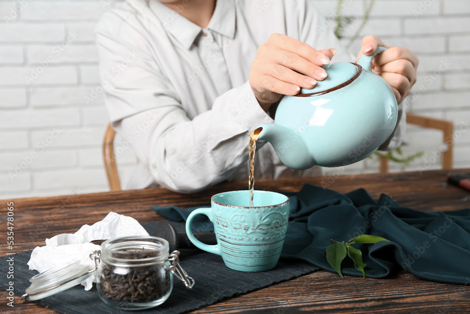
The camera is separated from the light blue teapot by 77.1 cm.
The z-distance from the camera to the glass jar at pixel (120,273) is 67.7 cm.
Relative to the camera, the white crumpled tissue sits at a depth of 76.5 cm.
